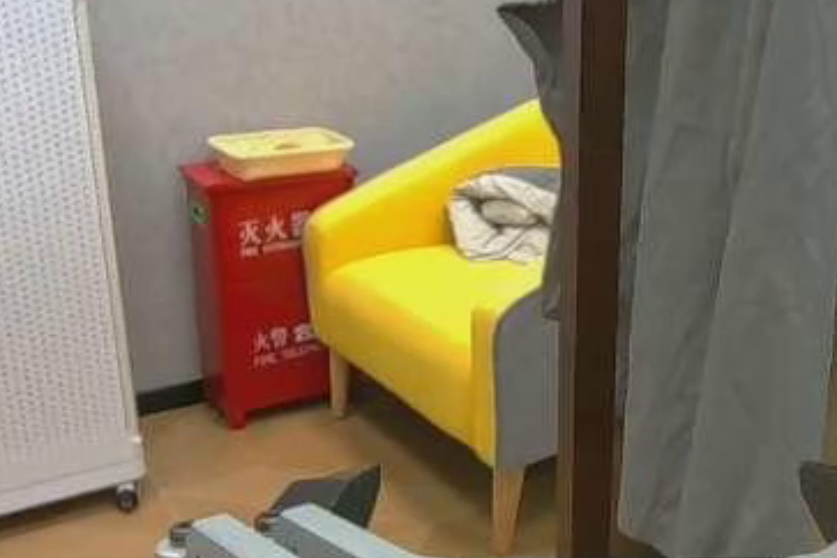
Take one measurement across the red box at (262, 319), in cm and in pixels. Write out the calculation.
Physical size ≈ 52.8 cm
Edge pixels: (259, 410), (267, 182)
Size in the image = √((267 - 259)² + (410 - 182)²) = 228 px
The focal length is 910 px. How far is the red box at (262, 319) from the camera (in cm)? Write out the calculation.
Distance = focal length · physical size / size in the image = 910 · 52.8 / 228 = 210.7 cm
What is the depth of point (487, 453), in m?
1.553
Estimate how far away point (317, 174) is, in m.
2.007
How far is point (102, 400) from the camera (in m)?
1.689
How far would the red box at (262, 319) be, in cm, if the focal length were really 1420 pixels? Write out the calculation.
Distance = focal length · physical size / size in the image = 1420 · 52.8 / 228 = 328.8 cm
